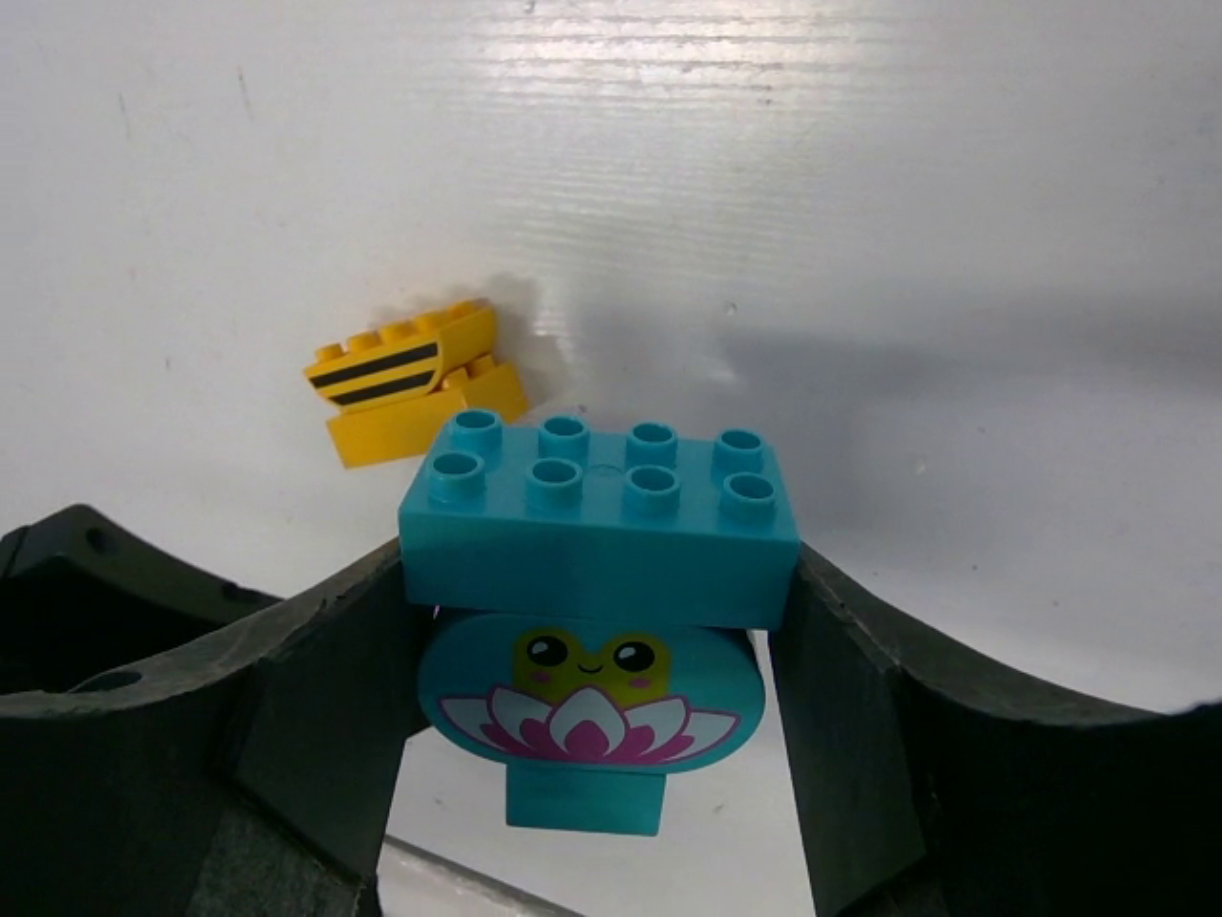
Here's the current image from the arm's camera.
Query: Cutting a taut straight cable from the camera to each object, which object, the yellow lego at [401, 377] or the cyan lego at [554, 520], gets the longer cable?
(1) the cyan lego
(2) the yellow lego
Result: (2)
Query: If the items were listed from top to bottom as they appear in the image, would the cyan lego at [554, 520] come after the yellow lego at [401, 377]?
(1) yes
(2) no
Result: (1)
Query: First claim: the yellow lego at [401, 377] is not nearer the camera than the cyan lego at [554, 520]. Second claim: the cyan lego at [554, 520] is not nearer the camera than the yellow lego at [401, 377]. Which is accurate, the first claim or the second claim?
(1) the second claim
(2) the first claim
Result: (2)
